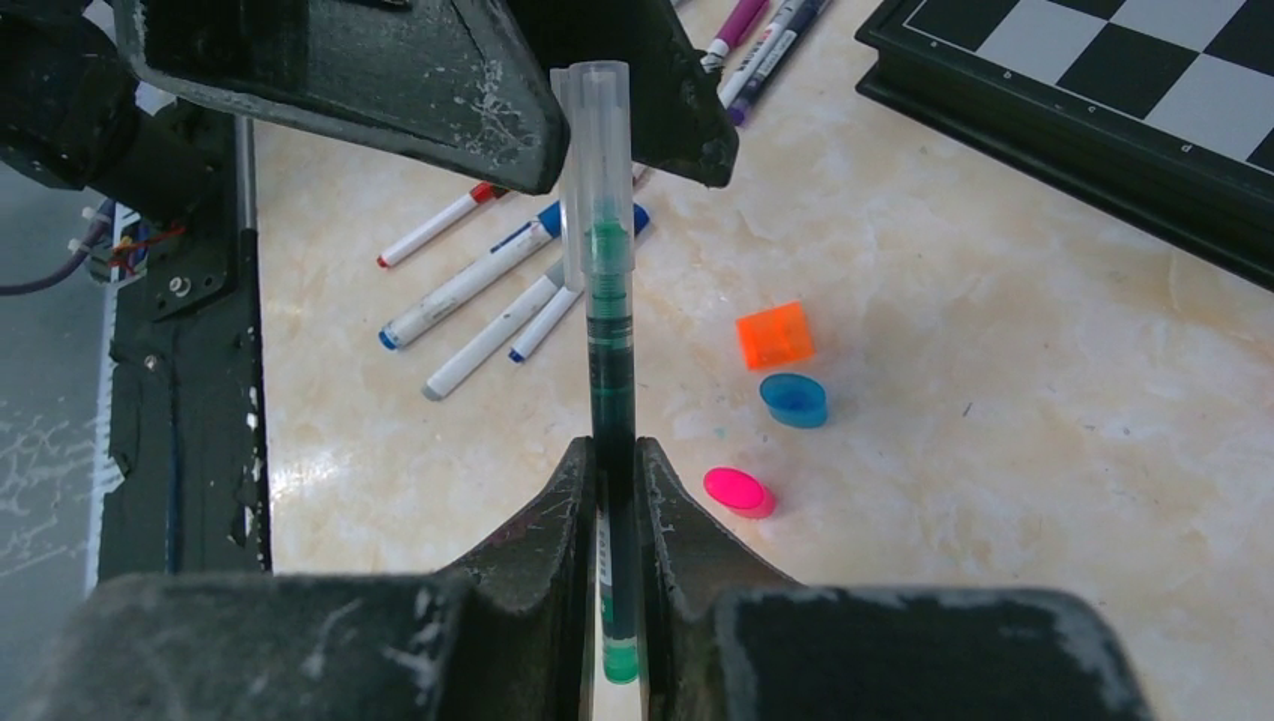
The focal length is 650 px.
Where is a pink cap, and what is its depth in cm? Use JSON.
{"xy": [732, 487], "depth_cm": 26.1}
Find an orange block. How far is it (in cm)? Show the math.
Position in the image: (775, 341)
Edge pixels: (740, 347), (807, 328)
Span in the image = √((807 − 740)² + (347 − 328)²) = 70 px
Real span ≈ 3.0 cm
Distance from the camera = focal length × real span ÷ span in the image = 650 × 3.0 ÷ 70 = 27.9 cm
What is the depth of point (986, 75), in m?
0.274
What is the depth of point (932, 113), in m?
0.312
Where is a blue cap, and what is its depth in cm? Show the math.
Position in the image: (793, 394)
Edge pixels: (763, 400), (827, 400)
Span in the image = 827 − 763 = 64 px
Real span ≈ 2.5 cm
Distance from the camera = focal length × real span ÷ span in the image = 650 × 2.5 ÷ 64 = 25.4 cm
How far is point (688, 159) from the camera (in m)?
0.155
